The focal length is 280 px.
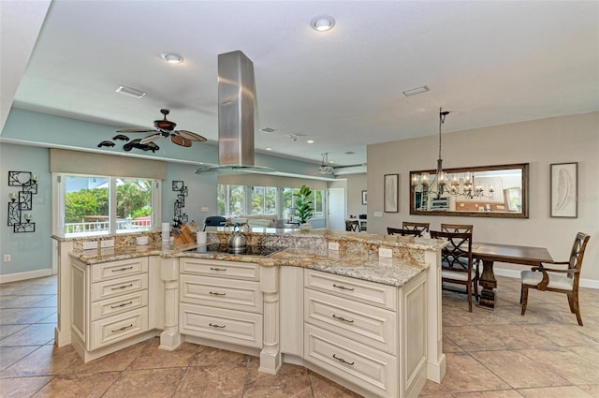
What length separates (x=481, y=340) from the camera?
2705 millimetres

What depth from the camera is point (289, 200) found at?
10.2m

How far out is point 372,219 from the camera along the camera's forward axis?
6.43 metres

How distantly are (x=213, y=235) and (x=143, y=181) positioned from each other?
12.6 ft

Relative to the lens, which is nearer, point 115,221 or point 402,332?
point 402,332

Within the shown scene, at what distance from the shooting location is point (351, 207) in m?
10.9

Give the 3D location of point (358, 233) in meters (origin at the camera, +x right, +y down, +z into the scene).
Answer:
(0.61, 0.36, 2.86)

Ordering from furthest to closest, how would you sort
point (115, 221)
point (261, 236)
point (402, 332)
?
point (115, 221)
point (261, 236)
point (402, 332)

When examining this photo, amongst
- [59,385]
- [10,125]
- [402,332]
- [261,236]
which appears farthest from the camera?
[10,125]

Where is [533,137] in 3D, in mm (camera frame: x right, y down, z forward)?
(3880, -1026, 4625)

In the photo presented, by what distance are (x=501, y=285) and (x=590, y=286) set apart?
4.21 ft

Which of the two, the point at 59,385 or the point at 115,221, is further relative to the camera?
the point at 115,221

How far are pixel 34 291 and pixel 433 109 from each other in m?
6.43

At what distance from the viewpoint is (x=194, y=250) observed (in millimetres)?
2713

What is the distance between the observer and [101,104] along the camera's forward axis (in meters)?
3.85

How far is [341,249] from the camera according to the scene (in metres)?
2.60

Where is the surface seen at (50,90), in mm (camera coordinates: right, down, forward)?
(-3016, -1313, 3365)

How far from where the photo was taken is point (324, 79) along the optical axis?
304 cm

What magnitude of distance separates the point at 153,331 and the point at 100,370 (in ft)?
1.80

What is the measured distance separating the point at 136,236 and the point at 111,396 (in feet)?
5.03

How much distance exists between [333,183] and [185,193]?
6661 millimetres

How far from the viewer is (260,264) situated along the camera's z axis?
228cm
